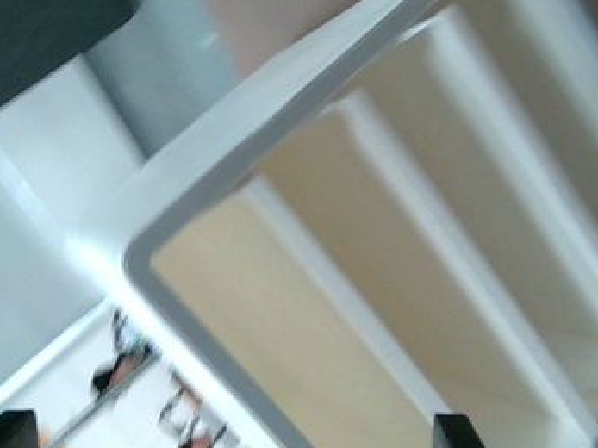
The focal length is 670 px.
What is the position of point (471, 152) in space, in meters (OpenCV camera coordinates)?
(0.095, -0.040, 0.373)

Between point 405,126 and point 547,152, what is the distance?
3.73 inches

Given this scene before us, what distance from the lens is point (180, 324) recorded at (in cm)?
28.2

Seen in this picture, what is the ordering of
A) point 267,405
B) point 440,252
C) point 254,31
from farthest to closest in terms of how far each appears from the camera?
point 254,31, point 440,252, point 267,405

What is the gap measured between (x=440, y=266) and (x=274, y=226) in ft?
0.354

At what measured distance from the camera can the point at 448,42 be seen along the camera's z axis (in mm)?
347

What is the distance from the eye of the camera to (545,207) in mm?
387

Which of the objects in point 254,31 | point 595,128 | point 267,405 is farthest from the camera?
point 254,31

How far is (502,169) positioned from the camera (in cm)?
38.2

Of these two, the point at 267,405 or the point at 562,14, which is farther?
the point at 562,14

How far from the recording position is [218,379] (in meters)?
0.289

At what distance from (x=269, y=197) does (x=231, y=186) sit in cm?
1.8

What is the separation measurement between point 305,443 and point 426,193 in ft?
0.458

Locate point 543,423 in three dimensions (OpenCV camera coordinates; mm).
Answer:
(146, 119, 408)

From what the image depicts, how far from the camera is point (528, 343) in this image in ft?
1.224

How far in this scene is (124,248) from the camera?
27.6 centimetres

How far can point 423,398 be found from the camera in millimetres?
353

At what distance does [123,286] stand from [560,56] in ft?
0.904

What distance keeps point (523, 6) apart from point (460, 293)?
0.166 meters

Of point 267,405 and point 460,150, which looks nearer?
point 267,405

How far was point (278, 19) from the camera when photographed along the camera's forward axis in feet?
2.073

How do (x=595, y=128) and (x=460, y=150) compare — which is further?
(x=595, y=128)

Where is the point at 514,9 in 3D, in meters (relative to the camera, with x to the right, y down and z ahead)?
(0.122, -0.122, 0.377)
